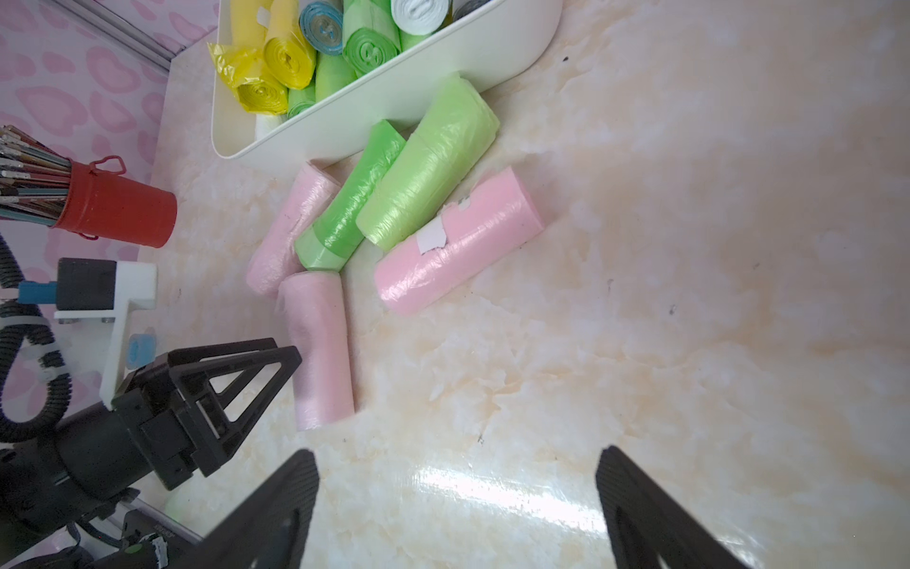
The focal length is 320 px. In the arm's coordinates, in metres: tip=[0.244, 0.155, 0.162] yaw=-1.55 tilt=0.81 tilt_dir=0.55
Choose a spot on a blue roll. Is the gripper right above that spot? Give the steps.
Blue roll: at (323, 42)
Where the gripper would land: (551, 405)
Gap right in the image ≈ -0.176 m
Gap up in the image ≈ 0.298 m
Image right, in the arm's axes = (cos(yaw), sin(yaw)) = (cos(-1.55), sin(-1.55)) = (0.021, -1.000)
Image up, in the arm's axes = (-sin(yaw), cos(yaw)) = (1.000, 0.021)
Move = gap right × image right + gap up × image up = -0.176 × (0.021, -1.000) + 0.298 × (1.000, 0.021) = (0.294, 0.182) m
New position = tip + move = (0.244, 0.155) + (0.294, 0.182) = (0.538, 0.337) m
Length of the move = √(0.294² + 0.182²) = 0.346 m
Lined up (within 0.02 m)? 0.346 ≥ 0.02, so no
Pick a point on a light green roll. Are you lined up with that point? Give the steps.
Light green roll: at (301, 97)
Where the gripper would land: (551, 405)
Gap right in the image ≈ -0.226 m
Gap up in the image ≈ 0.275 m
Image right, in the arm's axes = (cos(yaw), sin(yaw)) = (cos(-1.55), sin(-1.55)) = (0.021, -1.000)
Image up, in the arm's axes = (-sin(yaw), cos(yaw)) = (1.000, 0.021)
Move = gap right × image right + gap up × image up = -0.226 × (0.021, -1.000) + 0.275 × (1.000, 0.021) = (0.270, 0.232) m
New position = tip + move = (0.244, 0.155) + (0.270, 0.232) = (0.514, 0.387) m
Length of the move = √(0.270² + 0.232²) = 0.356 m
Lined up (within 0.02 m)? 0.356 ≥ 0.02, so no
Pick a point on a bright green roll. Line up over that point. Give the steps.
Bright green roll: at (371, 34)
Where the gripper would land: (551, 405)
Gap right in the image ≈ -0.104 m
Gap up in the image ≈ 0.256 m
Image right, in the arm's axes = (cos(yaw), sin(yaw)) = (cos(-1.55), sin(-1.55)) = (0.021, -1.000)
Image up, in the arm's axes = (-sin(yaw), cos(yaw)) = (1.000, 0.021)
Move = gap right × image right + gap up × image up = -0.104 × (0.021, -1.000) + 0.256 × (1.000, 0.021) = (0.254, 0.109) m
New position = tip + move = (0.244, 0.155) + (0.254, 0.109) = (0.498, 0.264) m
Length of the move = √(0.254² + 0.109²) = 0.276 m
Lined up before the move (within 0.02 m)? 0.276 ≥ 0.02, so no
